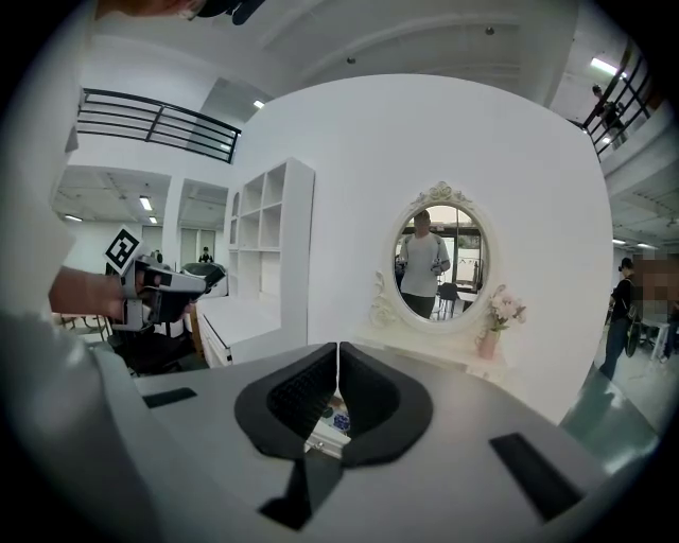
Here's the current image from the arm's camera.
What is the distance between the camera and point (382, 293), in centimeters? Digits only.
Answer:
83.4
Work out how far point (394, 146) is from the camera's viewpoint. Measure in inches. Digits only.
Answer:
30.6
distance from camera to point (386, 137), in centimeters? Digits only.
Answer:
79.7
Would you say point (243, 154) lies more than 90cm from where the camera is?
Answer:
yep
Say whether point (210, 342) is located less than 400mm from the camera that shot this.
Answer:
nope
